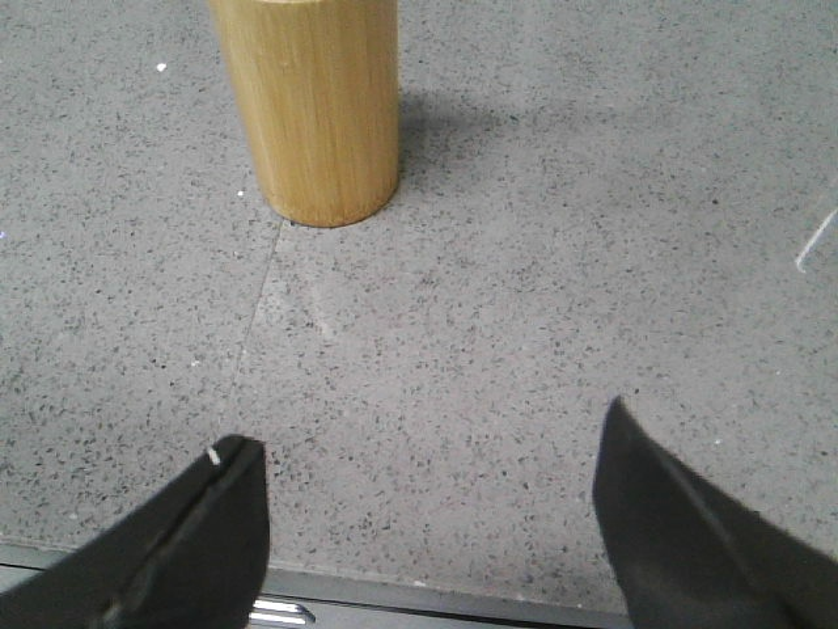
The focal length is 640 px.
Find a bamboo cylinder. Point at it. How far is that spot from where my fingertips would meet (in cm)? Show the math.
Where the fingertips would meet: pixel (431, 476), depth ~ 11.7 cm
Bamboo cylinder: pixel (312, 64), depth ~ 26.7 cm
Forward = object depth - fingertip depth = 26.7 - 11.7 = 15.0 cm
Right of the fingertips ~ -4.5 cm
Down from the fingertips ~ -12.8 cm
Distance = sqrt(forward**2 + right**2 + down**2) = sqrt(15.0**2 + (-4.5)**2 + (-12.8)**2) = 20.2 cm
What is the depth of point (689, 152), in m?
0.38
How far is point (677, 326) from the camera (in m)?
0.32
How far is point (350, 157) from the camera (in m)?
0.31
